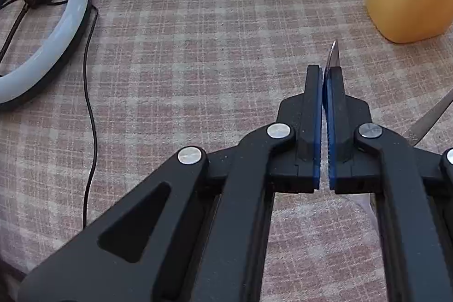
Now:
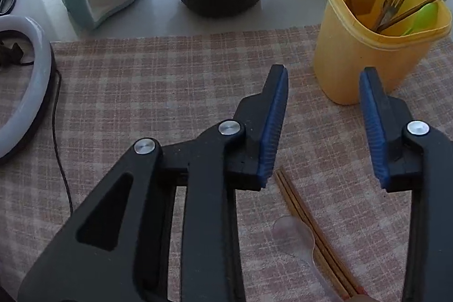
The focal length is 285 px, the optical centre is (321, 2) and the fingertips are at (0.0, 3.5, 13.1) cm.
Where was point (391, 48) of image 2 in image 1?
out of view
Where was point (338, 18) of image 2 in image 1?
out of view
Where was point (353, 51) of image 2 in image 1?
out of view
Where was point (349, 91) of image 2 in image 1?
[406, 26]
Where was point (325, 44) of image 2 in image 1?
out of view
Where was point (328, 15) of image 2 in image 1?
out of view
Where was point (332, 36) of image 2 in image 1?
out of view
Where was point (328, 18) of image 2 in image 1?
out of view
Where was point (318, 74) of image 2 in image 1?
[371, 12]
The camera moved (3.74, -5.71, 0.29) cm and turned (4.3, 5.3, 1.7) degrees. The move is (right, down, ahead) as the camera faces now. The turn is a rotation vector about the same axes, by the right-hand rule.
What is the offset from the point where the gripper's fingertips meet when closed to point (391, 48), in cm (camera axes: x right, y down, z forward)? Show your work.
In image 1: out of view, so can't triangulate
Estimated depth ≈ 26.0 cm
Right of the camera ≈ 6.6 cm
Down from the camera ≈ 4.2 cm
From the fingertips = (right, down, depth) − fingertips = (6.6, 4.2, 26.0) − (0.0, 3.5, 13.1) = (6.6, 0.7, 12.9) cm
Is that point where the fingertips would close? no
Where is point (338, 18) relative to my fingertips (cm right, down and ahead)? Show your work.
In image 1: out of view, so can't triangulate
Estimated depth ≈ 28.9 cm
Right of the camera = (x − centre x) × depth ÷ focal length = (338 − 321) × 28.9 ÷ 285 = 1.7 cm
Down from the camera = (y − centre y) × depth ÷ focal length = (18 − 2) × 28.9 ÷ 285 = 1.6 cm
From the fingertips = (right, down, depth) − fingertips = (1.7, 1.6, 28.9) − (0.0, 3.5, 13.1) = (1.7, -1.9, 15.8) cm
Is that point where the fingertips would close? no
